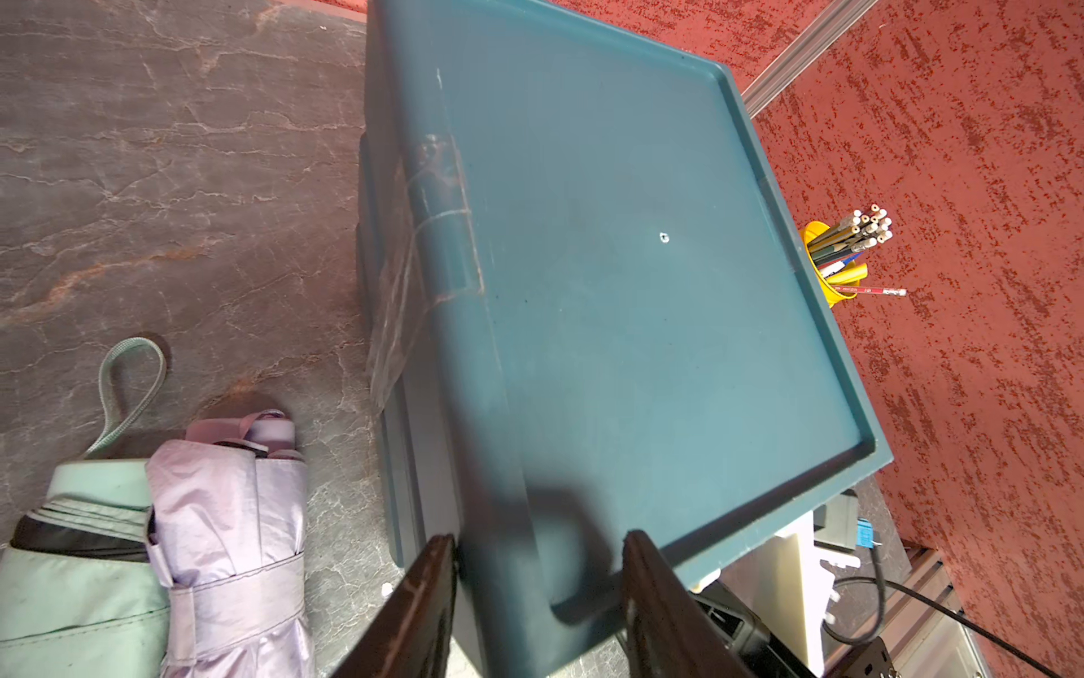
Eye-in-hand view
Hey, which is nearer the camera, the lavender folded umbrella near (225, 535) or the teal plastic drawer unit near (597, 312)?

The teal plastic drawer unit.

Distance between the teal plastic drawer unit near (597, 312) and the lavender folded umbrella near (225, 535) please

8.2 inches.

